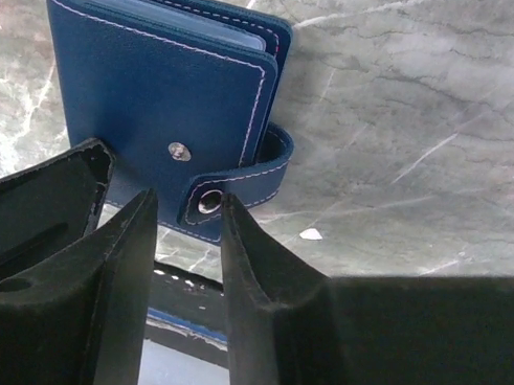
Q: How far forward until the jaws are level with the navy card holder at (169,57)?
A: Looking down the gripper's axis, the fingertips are behind the navy card holder at (169,57) by 22 millimetres.
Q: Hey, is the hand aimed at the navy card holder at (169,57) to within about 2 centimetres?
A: No.
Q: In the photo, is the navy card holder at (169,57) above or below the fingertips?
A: The navy card holder at (169,57) appears above the fingertips in the photo.
